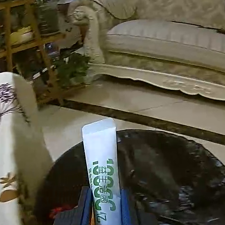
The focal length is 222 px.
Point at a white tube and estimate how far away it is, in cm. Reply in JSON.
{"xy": [101, 167], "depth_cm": 12.7}
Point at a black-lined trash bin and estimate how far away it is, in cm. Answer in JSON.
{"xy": [178, 181], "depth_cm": 36.8}
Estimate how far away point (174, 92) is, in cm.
157.6
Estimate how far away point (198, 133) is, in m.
1.23
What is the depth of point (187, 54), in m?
1.27
